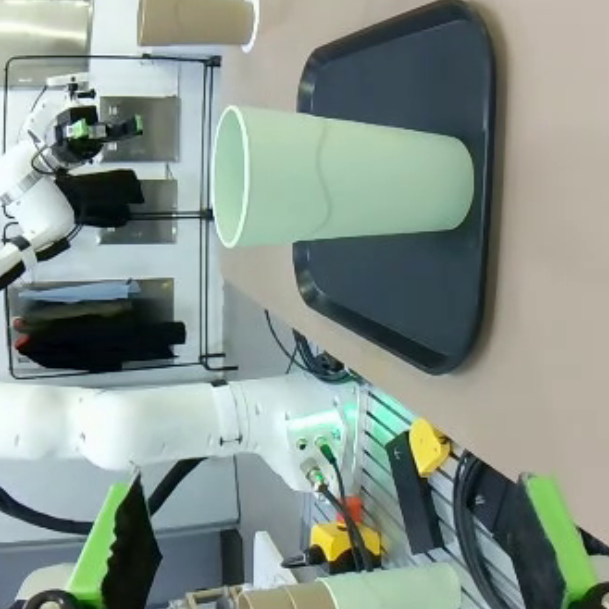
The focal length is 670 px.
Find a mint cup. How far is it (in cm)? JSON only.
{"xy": [297, 178], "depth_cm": 37.4}
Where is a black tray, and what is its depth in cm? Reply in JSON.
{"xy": [419, 69], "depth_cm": 48.3}
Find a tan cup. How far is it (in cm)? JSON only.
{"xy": [173, 17], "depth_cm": 83.1}
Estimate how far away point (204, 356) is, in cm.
423.7
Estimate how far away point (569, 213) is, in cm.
35.3
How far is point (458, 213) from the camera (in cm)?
43.7
